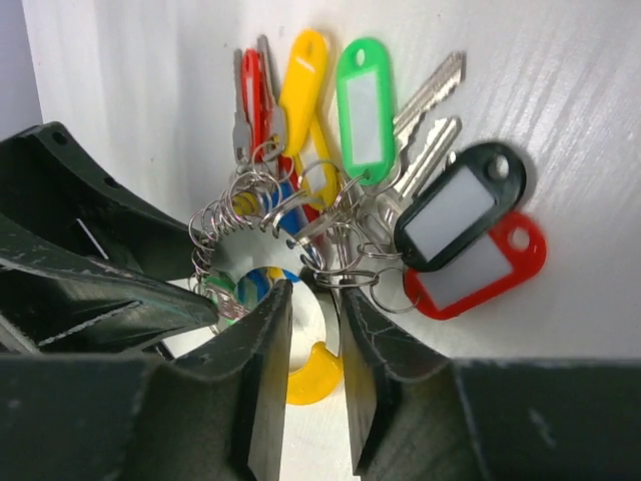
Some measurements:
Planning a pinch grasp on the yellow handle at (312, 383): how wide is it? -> approx. 0.7 in
